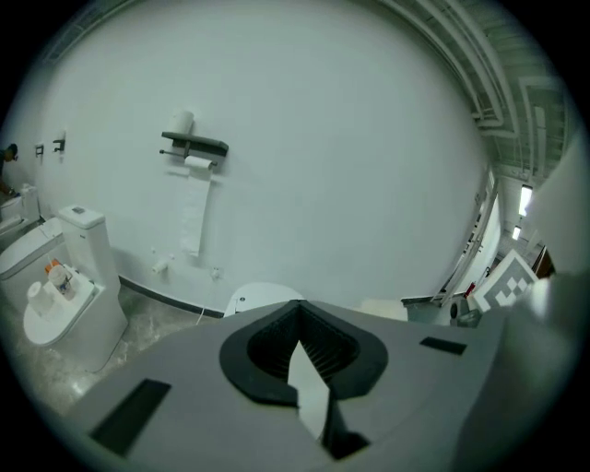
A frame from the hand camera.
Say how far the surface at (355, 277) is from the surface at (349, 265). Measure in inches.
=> I'd say 4.9 in.
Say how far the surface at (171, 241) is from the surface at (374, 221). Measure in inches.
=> I'd say 44.5 in.
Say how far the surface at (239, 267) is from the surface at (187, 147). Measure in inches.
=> I'd say 24.2 in.
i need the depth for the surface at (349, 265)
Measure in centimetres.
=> I'd estimate 81.7 cm.
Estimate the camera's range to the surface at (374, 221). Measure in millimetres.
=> About 734 mm.
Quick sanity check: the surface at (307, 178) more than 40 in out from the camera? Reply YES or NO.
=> NO
